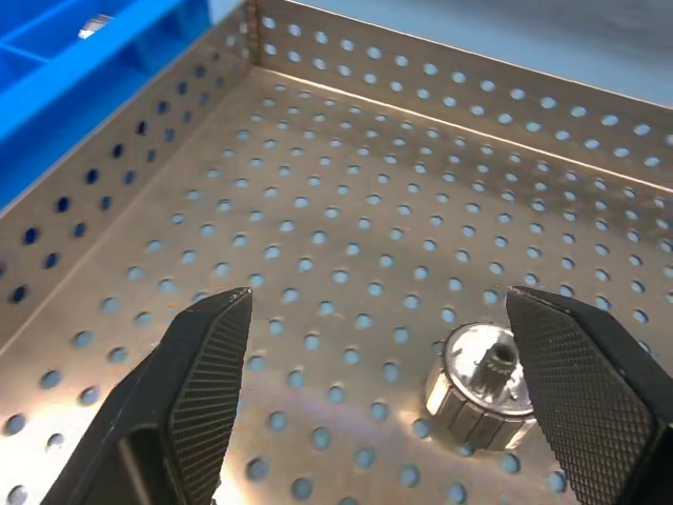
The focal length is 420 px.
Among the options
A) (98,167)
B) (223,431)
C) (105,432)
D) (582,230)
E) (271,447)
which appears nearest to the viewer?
(105,432)

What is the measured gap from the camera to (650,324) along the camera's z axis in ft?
0.623

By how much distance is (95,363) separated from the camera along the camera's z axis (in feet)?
0.518

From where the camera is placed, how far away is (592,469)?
0.068 meters

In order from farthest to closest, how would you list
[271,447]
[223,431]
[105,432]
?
[271,447]
[223,431]
[105,432]

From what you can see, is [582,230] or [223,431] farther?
[582,230]

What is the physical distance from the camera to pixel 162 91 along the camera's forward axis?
20.0 cm

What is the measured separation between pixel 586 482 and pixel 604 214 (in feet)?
0.656

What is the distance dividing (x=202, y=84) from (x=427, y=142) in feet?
0.436

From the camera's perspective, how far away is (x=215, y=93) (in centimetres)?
24.1

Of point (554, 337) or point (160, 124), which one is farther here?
point (160, 124)

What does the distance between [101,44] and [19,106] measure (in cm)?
4.7

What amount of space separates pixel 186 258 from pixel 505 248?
154 mm

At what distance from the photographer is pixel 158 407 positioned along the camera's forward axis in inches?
2.32

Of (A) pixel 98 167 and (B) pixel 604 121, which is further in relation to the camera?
(B) pixel 604 121

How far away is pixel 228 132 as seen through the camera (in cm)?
23.9

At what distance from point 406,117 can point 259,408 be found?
0.634 feet

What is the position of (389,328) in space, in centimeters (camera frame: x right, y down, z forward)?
(2.5, 3.2, 17.7)

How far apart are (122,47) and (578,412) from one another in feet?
0.699

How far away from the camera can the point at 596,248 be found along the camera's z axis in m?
0.213

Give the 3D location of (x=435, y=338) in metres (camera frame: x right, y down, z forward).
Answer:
(0.044, 0.036, 0.176)

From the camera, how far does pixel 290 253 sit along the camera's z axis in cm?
19.5

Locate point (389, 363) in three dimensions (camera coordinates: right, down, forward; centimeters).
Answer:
(2.4, 4.5, 16.7)
